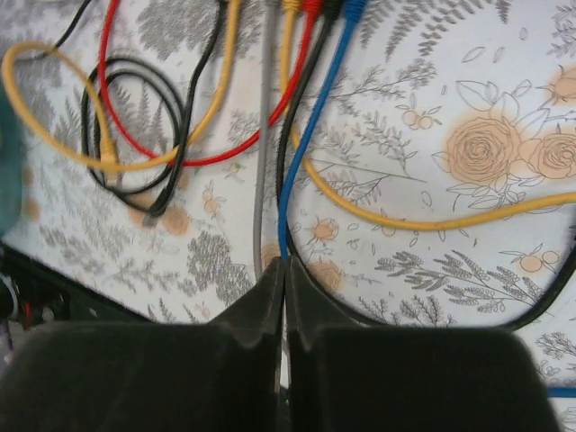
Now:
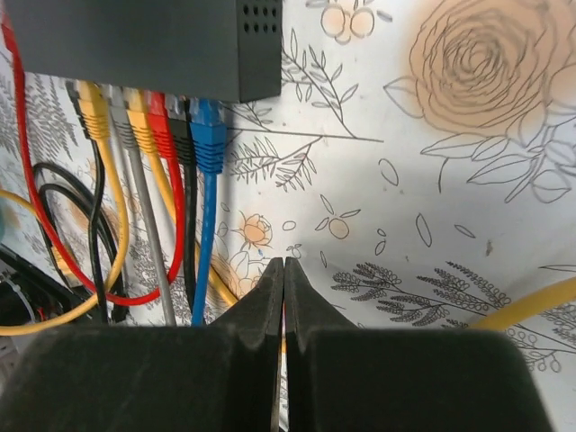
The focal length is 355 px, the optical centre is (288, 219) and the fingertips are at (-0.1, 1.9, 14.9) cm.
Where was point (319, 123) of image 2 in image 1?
[389, 167]
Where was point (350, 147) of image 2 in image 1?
[406, 183]
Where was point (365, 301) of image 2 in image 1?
[397, 277]
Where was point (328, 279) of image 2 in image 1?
[373, 262]
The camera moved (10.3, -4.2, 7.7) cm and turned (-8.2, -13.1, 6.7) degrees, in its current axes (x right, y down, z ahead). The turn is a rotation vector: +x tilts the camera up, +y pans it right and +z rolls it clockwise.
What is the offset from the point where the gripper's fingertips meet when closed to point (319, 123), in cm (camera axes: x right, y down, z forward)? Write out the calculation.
In image 1: (389, 167)
Lens distortion: small
With the camera's turn undone = (389, 167) rotated by (8.2, 13.1, -6.7) degrees = (479, 87)
Parallax in x = 479 - 319 = 160 px
Pixels from centre = 479 - 288 = 191 px
Depth = (focal length × move right - pixels from centre × move ahead) / parallax = (355 × 10.3 - 191 × 7.7) / 160 = (3656.5 - 1470.7) / 160 = 2185.8 / 160 = 13.7 cm
Right of the camera = (x - centre x) × depth / focal length = (319 - 288) × 13.7 / 355 = 1.2 cm
Down from the camera = (y - centre y) × depth / focal length = (123 - 219) × 13.7 / 355 = -3.7 cm
From the fingertips = (right, down, depth) - fingertips = (1.2, -3.7, 13.7) - (-0.1, 1.9, 14.9) = (1.3, -5.6, -1.2) cm
Between the fingers? no
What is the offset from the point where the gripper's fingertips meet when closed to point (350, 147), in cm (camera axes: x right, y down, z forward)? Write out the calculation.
In image 1: (406, 183)
Lens distortion: small
With the camera's turn undone = (406, 183) rotated by (8.2, 13.1, -6.7) degrees = (502, 102)
Parallax in x = 502 - 350 = 152 px
Pixels from centre = 502 - 288 = 214 px
Depth = (focal length × move right - pixels from centre × move ahead) / parallax = (355 × 10.3 - 214 × 7.7) / 152 = (3656.5 - 1647.8) / 152 = 2008.7 / 152 = 13.2 cm
Right of the camera = (x - centre x) × depth / focal length = (350 - 288) × 13.2 / 355 = 2.3 cm
Down from the camera = (y - centre y) × depth / focal length = (147 - 219) × 13.2 / 355 = -2.7 cm
From the fingertips = (right, down, depth) - fingertips = (2.3, -2.7, 13.2) - (-0.1, 1.9, 14.9) = (2.4, -4.6, -1.7) cm
Between the fingers? no
